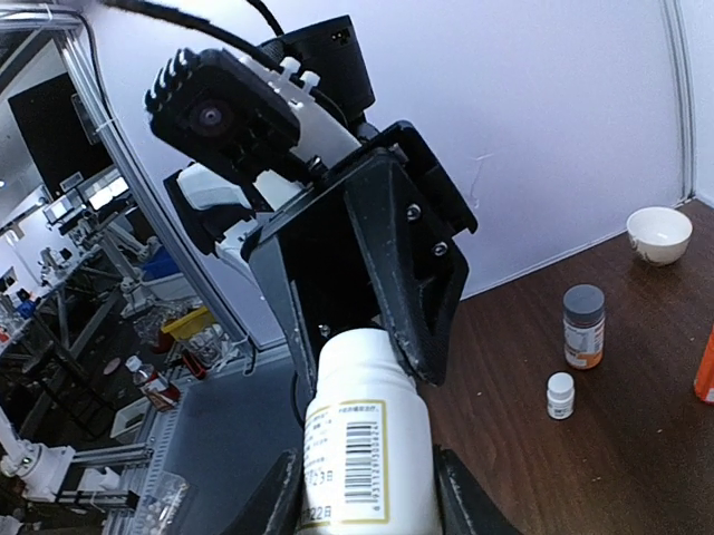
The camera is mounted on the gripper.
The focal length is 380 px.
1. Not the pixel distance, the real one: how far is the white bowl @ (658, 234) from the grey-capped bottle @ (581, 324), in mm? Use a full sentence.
Taking depth into account, the white bowl @ (658, 234) and the grey-capped bottle @ (581, 324) are 306 millimeters apart.
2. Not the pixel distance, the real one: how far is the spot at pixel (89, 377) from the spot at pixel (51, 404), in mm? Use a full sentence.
Taking depth into account, the spot at pixel (89, 377) and the spot at pixel (51, 404) are 506 millimeters apart.
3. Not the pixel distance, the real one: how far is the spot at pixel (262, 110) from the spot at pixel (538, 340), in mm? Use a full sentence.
Taking depth into account, the spot at pixel (262, 110) and the spot at pixel (538, 340) are 511 millimeters apart.
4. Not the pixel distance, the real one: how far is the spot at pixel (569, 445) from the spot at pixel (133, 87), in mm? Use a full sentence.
Taking depth into account, the spot at pixel (569, 445) and the spot at pixel (133, 87) are 798 millimeters apart.
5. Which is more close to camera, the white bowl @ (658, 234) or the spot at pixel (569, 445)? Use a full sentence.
For the white bowl @ (658, 234) versus the spot at pixel (569, 445), closer to the camera is the spot at pixel (569, 445).
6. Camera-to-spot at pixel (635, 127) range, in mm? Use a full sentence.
From the viewpoint of this photo, the spot at pixel (635, 127) is 560 millimeters away.
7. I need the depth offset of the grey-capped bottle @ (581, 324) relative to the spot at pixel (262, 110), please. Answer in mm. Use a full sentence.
The camera's distance to the grey-capped bottle @ (581, 324) is greater than its distance to the spot at pixel (262, 110) by 269 millimeters.
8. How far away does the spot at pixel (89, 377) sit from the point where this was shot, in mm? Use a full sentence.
The estimated depth of the spot at pixel (89, 377) from the camera is 2576 millimeters.
